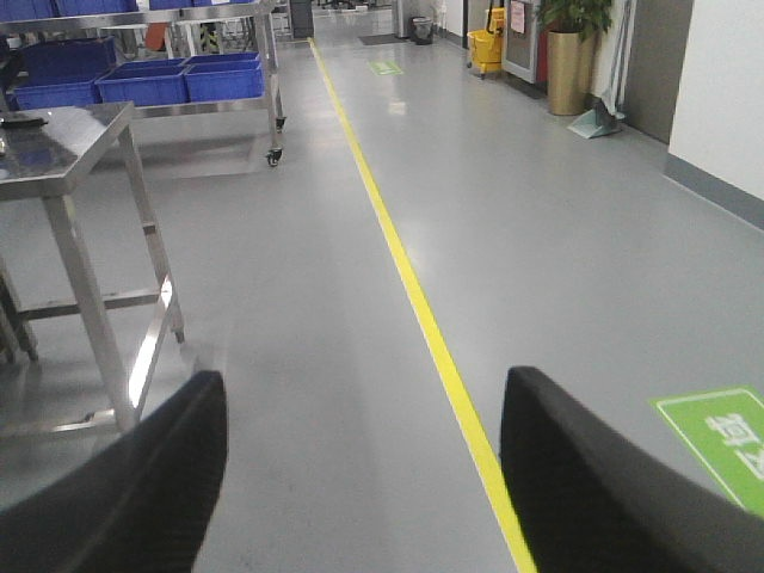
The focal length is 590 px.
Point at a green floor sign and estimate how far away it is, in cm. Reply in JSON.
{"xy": [720, 424], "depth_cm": 148.2}
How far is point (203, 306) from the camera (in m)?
2.123
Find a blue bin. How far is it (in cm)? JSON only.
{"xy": [147, 86], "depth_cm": 325.3}
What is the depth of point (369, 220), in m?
2.710
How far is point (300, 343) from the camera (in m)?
1.891
